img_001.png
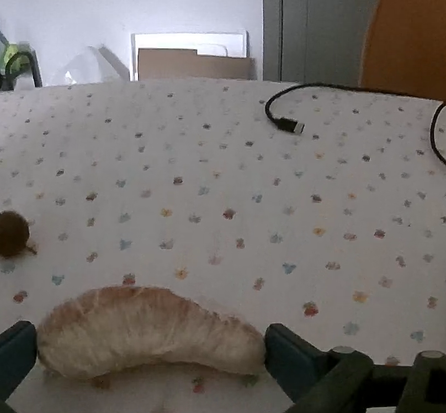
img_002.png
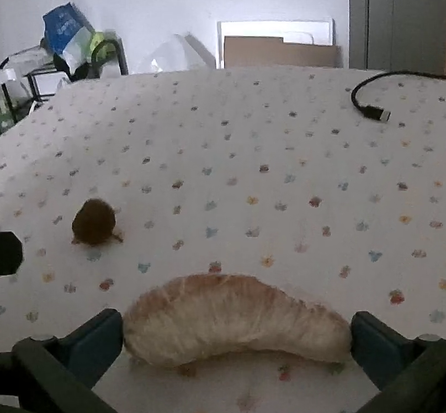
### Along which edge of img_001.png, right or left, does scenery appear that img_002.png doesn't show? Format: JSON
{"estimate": "right"}

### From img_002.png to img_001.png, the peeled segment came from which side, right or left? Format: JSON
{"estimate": "right"}

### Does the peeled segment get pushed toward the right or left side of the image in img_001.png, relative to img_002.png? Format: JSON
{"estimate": "left"}

